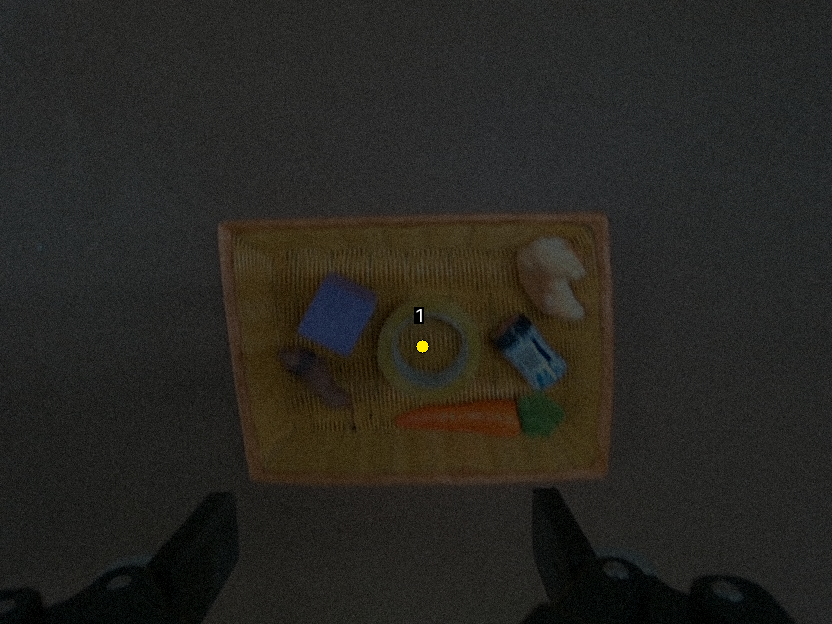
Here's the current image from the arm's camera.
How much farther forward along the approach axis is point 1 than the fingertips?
Still 41.5 cm.
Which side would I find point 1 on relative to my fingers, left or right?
right
